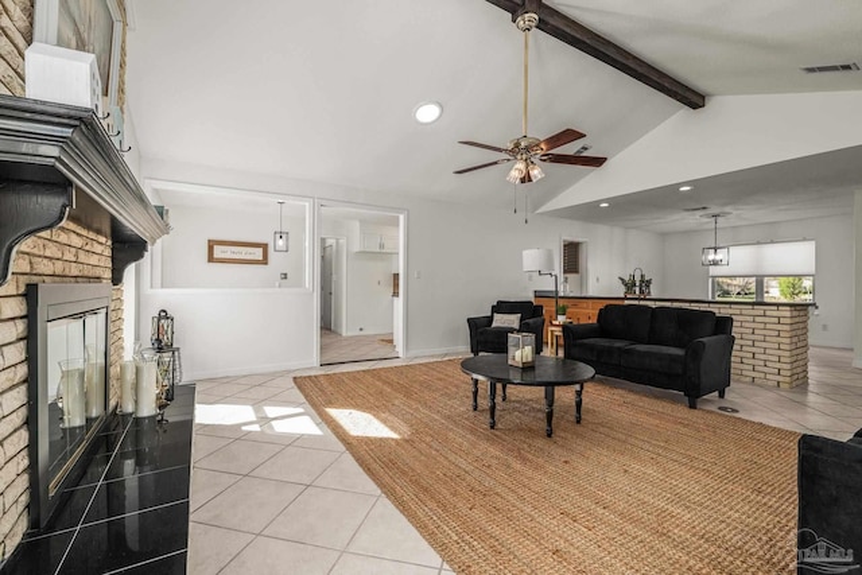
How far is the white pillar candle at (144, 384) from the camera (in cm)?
223.2
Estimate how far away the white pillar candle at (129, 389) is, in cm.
227.7
